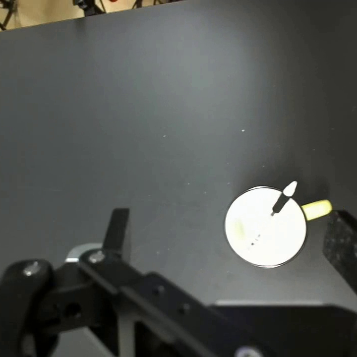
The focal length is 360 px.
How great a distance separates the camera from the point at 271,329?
0.088 metres

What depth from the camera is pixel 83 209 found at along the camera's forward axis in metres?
0.610

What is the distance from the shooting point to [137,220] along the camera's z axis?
0.579m

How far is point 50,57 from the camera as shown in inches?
25.45

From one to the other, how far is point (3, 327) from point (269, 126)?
0.487 metres

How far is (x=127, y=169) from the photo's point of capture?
58.9 centimetres

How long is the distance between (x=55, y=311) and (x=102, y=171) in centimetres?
50.6

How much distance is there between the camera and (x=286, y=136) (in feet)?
1.701

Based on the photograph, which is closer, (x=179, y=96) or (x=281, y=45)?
(x=281, y=45)

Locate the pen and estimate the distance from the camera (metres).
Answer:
[282,202], 0.432 metres

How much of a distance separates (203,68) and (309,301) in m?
0.367

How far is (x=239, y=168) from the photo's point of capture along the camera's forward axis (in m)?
0.535

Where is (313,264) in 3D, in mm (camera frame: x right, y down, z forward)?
(181, 116, 500)

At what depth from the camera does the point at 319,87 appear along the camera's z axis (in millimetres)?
509

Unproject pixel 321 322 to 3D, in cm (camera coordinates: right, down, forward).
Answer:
(3.5, 3.5, 9.1)

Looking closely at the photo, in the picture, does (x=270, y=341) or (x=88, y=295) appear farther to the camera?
(x=88, y=295)

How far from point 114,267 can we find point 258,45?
1.638 feet
